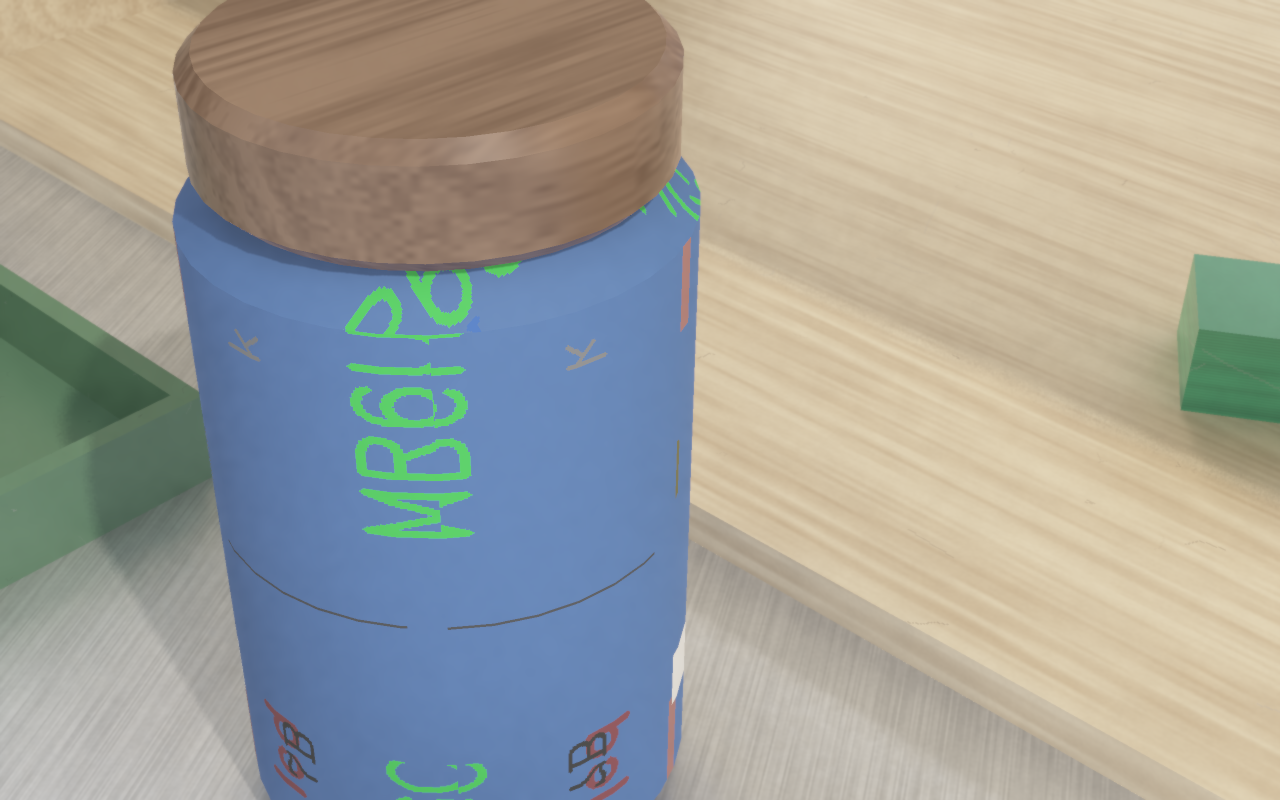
Is point (56, 710) in excess of 6.2 inches from the lens?
yes

Tell me how far into the scene point (573, 287) sits, measured from the camera.
7.3 inches

Distance of point (1207, 354) from the lens?
12.2 inches

What depth does the camera see point (684, 485) at?
8.6 inches

Compare the depth of point (777, 384) and the jar @ (446, 387); which is closer to the camera?
the jar @ (446, 387)

Compute the depth of point (549, 607) in camera coordinates.
8.1 inches

10 inches — is point (714, 114) closer than that to the camera?
no

